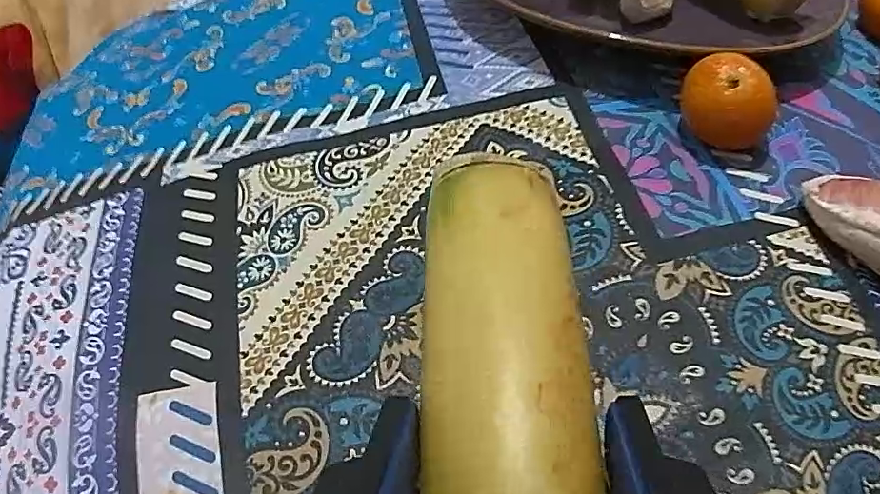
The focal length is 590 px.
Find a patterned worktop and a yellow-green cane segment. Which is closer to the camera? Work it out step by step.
Patterned worktop: at (136, 243), depth ≈ 16.8 cm
Yellow-green cane segment: at (508, 384), depth ≈ 9.9 cm
Comparison: 9.9 < 16.8
Closer: yellow-green cane segment
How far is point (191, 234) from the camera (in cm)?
17.0
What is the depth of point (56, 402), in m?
0.132
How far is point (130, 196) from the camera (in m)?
0.180
